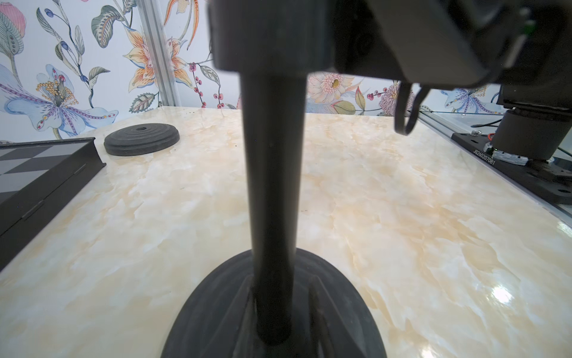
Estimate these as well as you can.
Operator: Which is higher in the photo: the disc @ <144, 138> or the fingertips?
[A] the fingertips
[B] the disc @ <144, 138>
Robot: B
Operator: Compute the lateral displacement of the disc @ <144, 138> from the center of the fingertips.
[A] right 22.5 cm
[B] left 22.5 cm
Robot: B
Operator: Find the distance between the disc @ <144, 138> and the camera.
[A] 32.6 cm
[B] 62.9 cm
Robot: A
